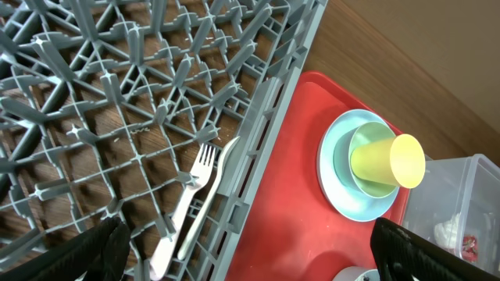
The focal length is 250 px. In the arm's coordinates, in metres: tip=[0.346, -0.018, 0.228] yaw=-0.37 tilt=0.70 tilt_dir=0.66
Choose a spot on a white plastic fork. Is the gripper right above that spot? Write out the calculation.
White plastic fork: pixel (201, 168)
Going straight down, the gripper lands at: (172, 190)
Offset right in the picture ≈ 0.029 m
Offset up in the picture ≈ 0.026 m
Picture right, in the arm's axes = (cos(yaw), sin(yaw)) = (cos(-0.37), sin(-0.37)) = (0.932, -0.362)
Picture up, in the arm's axes = (-sin(yaw), cos(yaw)) = (0.362, 0.932)
Move = offset right · picture right + offset up · picture up = 0.029 · (0.932, -0.362) + 0.026 · (0.362, 0.932) = (0.036, 0.014) m
New position = tip + move = (0.346, -0.018) + (0.036, 0.014) = (0.382, -0.004) m
Length of the move = √(0.036² + 0.014²) = 0.039 m
Lined up (within 0.02 m)? 0.039 ≥ 0.02, so no
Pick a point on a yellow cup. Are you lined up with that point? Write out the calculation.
Yellow cup: pixel (387, 161)
Going straight down, the gripper lands at: (172, 190)
Offset right in the picture ≈ 0.274 m
Offset up in the picture ≈ 0.041 m
Picture right, in the arm's axes = (cos(yaw), sin(yaw)) = (cos(-0.37), sin(-0.37)) = (0.932, -0.362)
Picture up, in the arm's axes = (-sin(yaw), cos(yaw)) = (0.362, 0.932)
Move = offset right · picture right + offset up · picture up = 0.274 · (0.932, -0.362) + 0.041 · (0.362, 0.932) = (0.270, -0.061) m
New position = tip + move = (0.346, -0.018) + (0.270, -0.061) = (0.616, -0.079) m
Length of the move = √(0.270² + (-0.061)²) = 0.277 m
Lined up (within 0.02 m)? 0.277 ≥ 0.02, so no
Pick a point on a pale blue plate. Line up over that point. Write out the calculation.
Pale blue plate: pixel (362, 208)
Going straight down, the gripper lands at: (172, 190)
Offset right in the picture ≈ 0.307 m
Offset up in the picture ≈ -0.034 m
Picture right, in the arm's axes = (cos(yaw), sin(yaw)) = (cos(-0.37), sin(-0.37)) = (0.932, -0.362)
Picture up, in the arm's axes = (-sin(yaw), cos(yaw)) = (0.362, 0.932)
Move = offset right · picture right + offset up · picture up = 0.307 · (0.932, -0.362) + (-0.034) · (0.362, 0.932) = (0.274, -0.143) m
New position = tip + move = (0.346, -0.018) + (0.274, -0.143) = (0.620, -0.161) m
Length of the move = √(0.274² + (-0.143)²) = 0.309 m
Lined up before moving (within 0.02 m)? 0.309 ≥ 0.02, so no
